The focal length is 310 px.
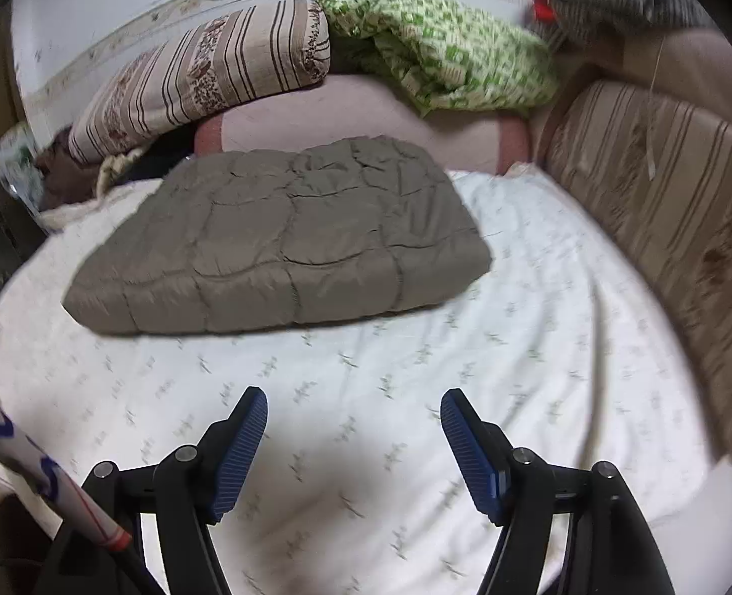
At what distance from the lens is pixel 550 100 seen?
524mm

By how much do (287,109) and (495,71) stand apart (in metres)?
0.442

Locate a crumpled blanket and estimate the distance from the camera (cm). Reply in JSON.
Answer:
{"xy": [449, 59], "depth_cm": 41.9}

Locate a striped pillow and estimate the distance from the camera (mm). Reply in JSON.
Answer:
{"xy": [208, 79], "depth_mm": 483}

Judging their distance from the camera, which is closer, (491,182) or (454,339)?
(454,339)

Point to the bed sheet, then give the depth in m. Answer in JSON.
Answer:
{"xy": [409, 365], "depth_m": 0.296}

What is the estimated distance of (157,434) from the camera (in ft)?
0.764

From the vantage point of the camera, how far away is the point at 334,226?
30.3 cm

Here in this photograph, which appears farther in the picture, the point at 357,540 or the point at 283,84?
the point at 283,84

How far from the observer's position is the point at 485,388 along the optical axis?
268 millimetres

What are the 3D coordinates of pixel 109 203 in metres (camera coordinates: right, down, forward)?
(-0.673, -0.260, 0.578)

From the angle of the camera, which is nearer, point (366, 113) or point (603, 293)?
point (603, 293)

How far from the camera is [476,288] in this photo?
0.364 m

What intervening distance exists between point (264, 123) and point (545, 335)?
0.652m

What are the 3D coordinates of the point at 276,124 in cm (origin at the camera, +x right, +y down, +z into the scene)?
(-18.8, -37.4, 57.1)

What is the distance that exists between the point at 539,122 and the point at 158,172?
97.4cm

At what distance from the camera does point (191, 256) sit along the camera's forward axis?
28.9cm

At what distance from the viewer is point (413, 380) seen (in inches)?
11.12

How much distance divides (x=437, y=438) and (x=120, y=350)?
39.1 centimetres

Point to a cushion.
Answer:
[660, 179]

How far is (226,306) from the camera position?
0.290 meters
